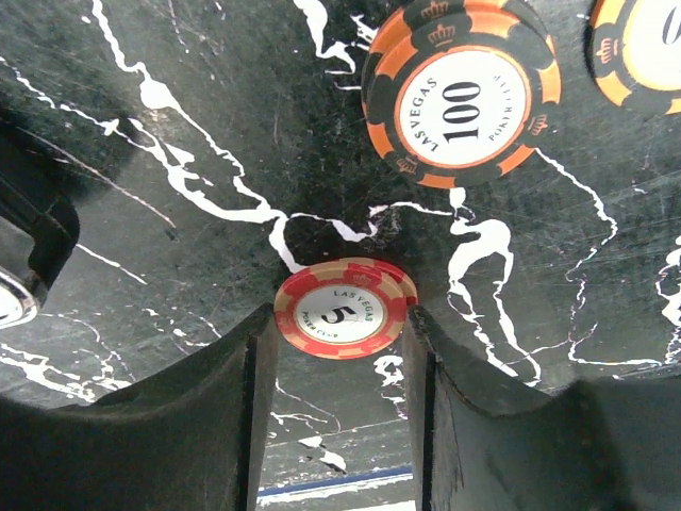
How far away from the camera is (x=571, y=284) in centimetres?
14.4

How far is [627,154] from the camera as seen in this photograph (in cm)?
10.8

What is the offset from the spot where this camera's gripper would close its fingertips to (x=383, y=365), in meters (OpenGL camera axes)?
(0.017, -0.025, -0.033)

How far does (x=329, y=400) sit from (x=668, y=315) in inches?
5.43

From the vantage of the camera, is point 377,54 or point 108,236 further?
point 108,236

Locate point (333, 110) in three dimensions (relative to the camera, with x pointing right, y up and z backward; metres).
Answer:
(-0.001, 0.032, -0.103)

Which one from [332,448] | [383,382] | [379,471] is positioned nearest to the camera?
[383,382]

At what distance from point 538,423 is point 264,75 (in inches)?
3.32

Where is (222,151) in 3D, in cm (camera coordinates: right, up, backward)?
(-2.8, 2.5, -11.2)

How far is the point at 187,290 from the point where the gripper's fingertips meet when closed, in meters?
0.050

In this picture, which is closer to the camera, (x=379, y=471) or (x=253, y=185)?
(x=253, y=185)

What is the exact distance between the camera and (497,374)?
86 mm

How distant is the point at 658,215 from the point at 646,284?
32 millimetres

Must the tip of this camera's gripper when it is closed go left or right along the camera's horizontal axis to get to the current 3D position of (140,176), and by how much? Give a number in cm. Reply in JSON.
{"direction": "left", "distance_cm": 5.0}

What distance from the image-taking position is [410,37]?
0.278 ft

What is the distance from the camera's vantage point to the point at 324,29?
9.0cm

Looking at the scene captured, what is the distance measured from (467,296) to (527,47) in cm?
8.4

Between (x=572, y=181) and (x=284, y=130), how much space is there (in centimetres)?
7.3

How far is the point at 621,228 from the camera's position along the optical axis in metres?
0.125

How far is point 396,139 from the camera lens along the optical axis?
0.100 metres

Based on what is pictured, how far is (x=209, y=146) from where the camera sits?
4.38 inches

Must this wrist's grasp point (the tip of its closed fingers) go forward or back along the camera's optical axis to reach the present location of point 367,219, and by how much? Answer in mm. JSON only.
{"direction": "back", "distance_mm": 23}

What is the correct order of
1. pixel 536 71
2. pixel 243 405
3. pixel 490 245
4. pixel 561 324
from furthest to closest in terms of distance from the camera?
1. pixel 561 324
2. pixel 490 245
3. pixel 243 405
4. pixel 536 71

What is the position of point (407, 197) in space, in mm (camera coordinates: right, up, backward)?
(17, 15, -120)

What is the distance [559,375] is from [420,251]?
3.86 inches

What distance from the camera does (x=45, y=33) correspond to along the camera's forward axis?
3.68 inches
